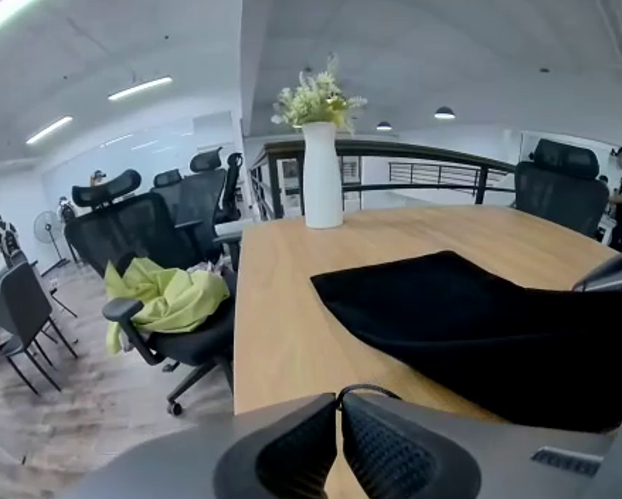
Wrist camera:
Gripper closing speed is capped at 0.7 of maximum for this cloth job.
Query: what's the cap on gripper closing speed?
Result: It's capped at 0.7 of maximum.
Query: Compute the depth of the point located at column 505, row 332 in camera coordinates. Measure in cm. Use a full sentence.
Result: The camera is separated from the point located at column 505, row 332 by 14.7 cm.
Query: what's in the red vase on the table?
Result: vase is white, holds greenery and pale flowers
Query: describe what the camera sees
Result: A wrist or gripper camera view of an office with a wooden table, a piece of black fabric, a vase of flowers and several chairs around.
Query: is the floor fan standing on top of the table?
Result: No, the fan is on the floor in the background at the left.
